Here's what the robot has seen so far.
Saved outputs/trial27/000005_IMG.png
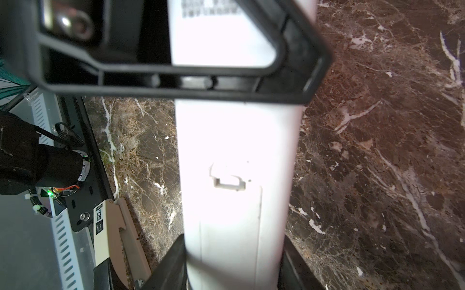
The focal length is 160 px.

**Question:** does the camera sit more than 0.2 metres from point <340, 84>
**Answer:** yes

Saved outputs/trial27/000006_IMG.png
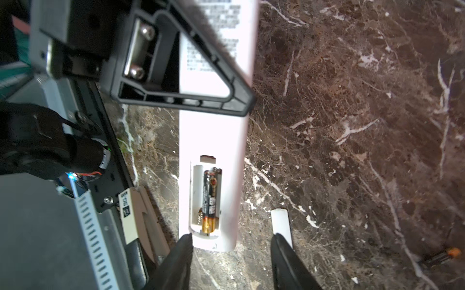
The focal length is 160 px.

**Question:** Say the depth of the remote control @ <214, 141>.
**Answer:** Relative to the camera, the remote control @ <214, 141> sits at a depth of 0.111 metres.

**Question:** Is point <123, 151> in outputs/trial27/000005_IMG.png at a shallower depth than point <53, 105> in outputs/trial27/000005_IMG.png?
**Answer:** yes

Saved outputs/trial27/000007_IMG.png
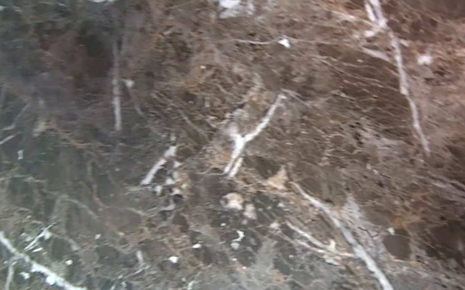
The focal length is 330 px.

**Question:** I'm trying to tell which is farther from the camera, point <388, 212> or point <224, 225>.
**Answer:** Of point <388, 212> and point <224, 225>, the one farther from the camera is point <224, 225>.

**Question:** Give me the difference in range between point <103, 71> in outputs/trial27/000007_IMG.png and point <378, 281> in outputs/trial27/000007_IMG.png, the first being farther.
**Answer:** The depth of point <103, 71> in outputs/trial27/000007_IMG.png exceeds that of point <378, 281> in outputs/trial27/000007_IMG.png by 0.128 metres.

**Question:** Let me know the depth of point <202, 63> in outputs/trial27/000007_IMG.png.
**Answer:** The depth of point <202, 63> in outputs/trial27/000007_IMG.png is 0.279 metres.

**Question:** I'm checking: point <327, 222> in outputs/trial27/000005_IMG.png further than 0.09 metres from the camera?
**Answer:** yes

